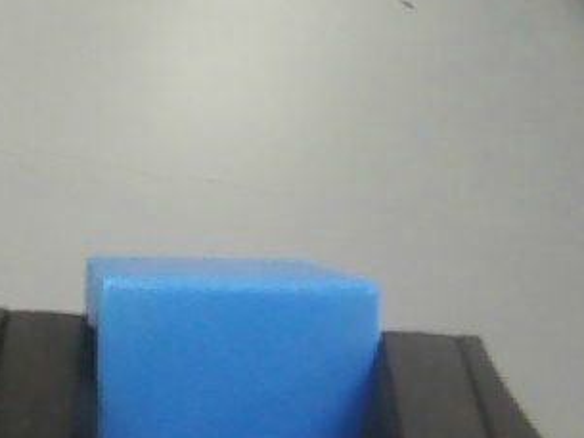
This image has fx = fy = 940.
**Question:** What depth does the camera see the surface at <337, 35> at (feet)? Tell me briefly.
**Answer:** The camera is 6.6 feet from the surface at <337, 35>.

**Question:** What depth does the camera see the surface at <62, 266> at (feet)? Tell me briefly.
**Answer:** The camera is 4.5 feet from the surface at <62, 266>.

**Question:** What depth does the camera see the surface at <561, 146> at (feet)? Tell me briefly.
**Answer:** The camera is 6.2 feet from the surface at <561, 146>.

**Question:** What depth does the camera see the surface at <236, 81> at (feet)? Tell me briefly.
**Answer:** The camera is 5.9 feet from the surface at <236, 81>.

